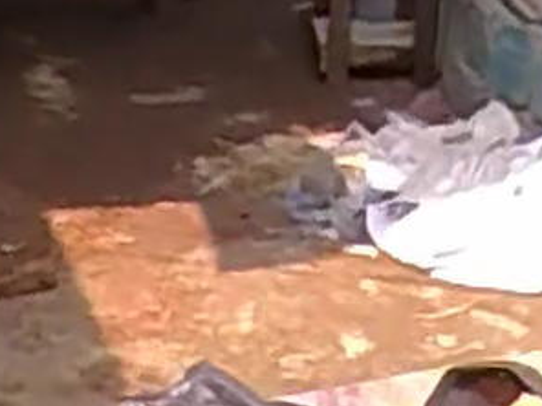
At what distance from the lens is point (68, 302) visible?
2.444m

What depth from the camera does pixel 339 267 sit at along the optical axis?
2.590 m

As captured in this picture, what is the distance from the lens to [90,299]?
2481 millimetres

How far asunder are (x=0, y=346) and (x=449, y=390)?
6.107ft

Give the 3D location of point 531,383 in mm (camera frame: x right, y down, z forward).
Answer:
(131, 91, 643)

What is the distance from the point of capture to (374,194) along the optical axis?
2935 mm

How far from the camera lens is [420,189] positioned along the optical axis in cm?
291.3

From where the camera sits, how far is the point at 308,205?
297.2cm

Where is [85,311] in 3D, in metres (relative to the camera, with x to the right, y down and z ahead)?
(-0.347, 0.204, 2.443)

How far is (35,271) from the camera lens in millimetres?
2538

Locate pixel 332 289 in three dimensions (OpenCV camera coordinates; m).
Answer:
(0.120, 0.170, 2.530)

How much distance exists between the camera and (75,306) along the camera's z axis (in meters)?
2.434

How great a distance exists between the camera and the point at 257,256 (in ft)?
8.600

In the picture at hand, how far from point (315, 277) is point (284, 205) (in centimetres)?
45.4

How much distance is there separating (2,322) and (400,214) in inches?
34.28
